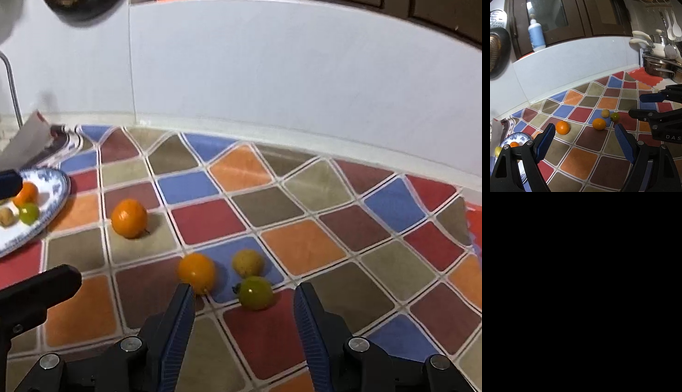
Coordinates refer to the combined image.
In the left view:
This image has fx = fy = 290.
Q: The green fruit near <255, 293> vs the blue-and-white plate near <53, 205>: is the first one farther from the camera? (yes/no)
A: no
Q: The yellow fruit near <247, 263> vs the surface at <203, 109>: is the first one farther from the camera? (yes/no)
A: no
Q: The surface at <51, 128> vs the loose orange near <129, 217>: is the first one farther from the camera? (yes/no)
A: yes
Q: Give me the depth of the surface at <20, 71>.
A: around 454mm
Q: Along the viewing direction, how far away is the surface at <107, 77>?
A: around 421mm
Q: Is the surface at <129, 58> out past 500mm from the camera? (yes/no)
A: no
